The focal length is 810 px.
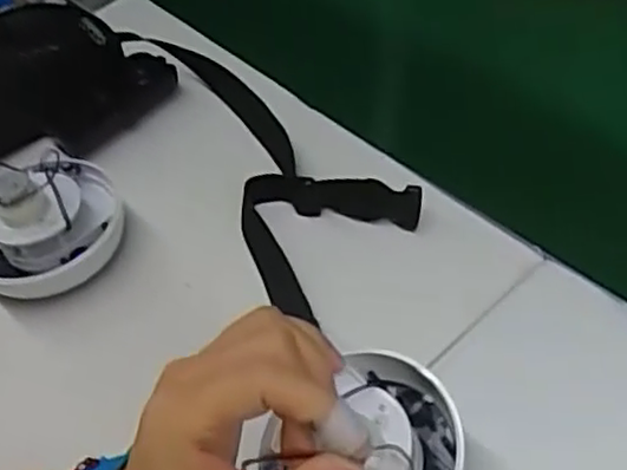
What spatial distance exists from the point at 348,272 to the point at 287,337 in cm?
25.8

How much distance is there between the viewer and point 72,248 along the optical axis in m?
0.538

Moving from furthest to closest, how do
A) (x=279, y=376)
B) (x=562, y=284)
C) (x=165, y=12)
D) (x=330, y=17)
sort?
1. (x=330, y=17)
2. (x=165, y=12)
3. (x=562, y=284)
4. (x=279, y=376)

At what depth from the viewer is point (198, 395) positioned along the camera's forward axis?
0.282m

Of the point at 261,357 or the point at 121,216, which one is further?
the point at 121,216

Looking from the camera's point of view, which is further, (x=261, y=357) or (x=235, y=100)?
(x=235, y=100)

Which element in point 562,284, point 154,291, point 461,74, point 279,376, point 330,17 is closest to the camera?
point 279,376

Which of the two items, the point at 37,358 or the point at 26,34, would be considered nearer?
the point at 37,358

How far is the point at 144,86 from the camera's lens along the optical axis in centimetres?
68.2

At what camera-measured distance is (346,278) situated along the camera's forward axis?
558 mm

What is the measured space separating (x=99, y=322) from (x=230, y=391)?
28.7cm

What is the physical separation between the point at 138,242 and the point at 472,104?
0.533 metres

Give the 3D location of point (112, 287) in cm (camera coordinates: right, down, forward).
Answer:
(-13.5, 3.5, 55.0)

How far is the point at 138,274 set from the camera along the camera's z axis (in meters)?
0.559

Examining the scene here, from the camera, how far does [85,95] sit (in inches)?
24.38

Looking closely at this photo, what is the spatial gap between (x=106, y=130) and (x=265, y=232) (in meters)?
0.169

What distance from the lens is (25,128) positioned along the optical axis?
0.632m

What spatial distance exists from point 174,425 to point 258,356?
1.52 inches

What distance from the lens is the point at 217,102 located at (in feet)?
2.207

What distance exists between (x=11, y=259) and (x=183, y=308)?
0.382 feet

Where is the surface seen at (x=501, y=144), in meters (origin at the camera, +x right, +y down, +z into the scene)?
(0.234, -0.113, 1.004)

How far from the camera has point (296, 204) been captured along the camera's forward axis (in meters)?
0.568

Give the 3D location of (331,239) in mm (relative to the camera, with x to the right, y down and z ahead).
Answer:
(12, 3, 567)
